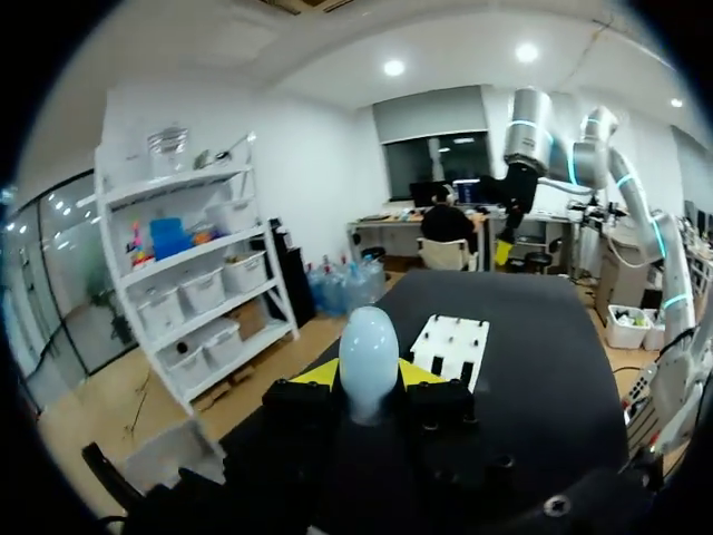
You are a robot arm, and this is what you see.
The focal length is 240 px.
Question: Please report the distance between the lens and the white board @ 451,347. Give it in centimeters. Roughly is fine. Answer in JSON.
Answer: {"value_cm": 47}

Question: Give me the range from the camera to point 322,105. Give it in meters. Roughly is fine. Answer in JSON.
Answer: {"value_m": 2.40}

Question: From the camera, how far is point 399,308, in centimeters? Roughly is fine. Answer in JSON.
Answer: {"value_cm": 69}

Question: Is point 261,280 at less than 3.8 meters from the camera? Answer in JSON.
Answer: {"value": true}

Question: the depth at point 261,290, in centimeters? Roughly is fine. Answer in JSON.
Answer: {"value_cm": 154}

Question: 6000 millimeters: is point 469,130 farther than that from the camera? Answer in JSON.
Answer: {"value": false}

